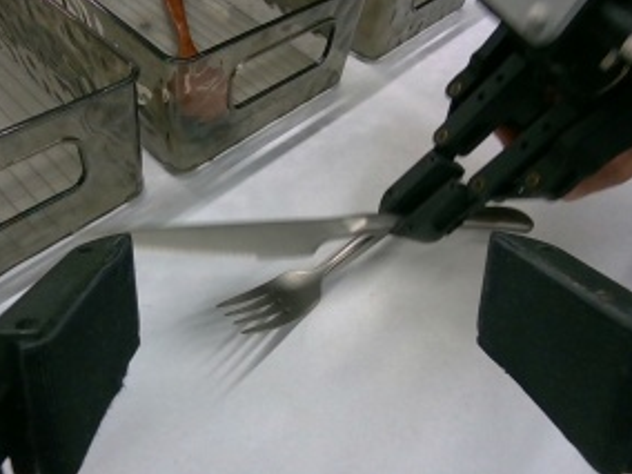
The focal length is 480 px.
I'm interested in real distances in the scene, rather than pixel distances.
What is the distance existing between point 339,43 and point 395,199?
0.387ft

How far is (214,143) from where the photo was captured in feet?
0.875

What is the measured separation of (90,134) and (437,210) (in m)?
0.157

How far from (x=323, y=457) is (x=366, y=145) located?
0.618ft

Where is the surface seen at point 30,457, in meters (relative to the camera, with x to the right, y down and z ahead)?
(-0.041, 0.031, 0.065)

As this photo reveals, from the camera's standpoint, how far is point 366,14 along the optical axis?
13.38 inches

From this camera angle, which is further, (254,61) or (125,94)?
(254,61)

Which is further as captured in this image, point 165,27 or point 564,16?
point 165,27

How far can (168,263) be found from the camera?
233 millimetres

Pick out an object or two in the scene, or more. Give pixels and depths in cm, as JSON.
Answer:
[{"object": "flat metal knife", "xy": [268, 234], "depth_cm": 24.5}, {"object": "metal fork", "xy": [290, 290], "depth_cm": 23.7}]

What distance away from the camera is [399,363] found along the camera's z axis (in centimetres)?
22.9

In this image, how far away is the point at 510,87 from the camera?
0.212 meters

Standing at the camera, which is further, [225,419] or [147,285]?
[147,285]

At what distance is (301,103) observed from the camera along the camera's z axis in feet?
1.036

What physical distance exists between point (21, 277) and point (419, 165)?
0.197 m

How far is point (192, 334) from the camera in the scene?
215 millimetres

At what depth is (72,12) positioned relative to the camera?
229 millimetres

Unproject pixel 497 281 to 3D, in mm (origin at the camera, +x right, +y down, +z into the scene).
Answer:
(35, 9, 97)
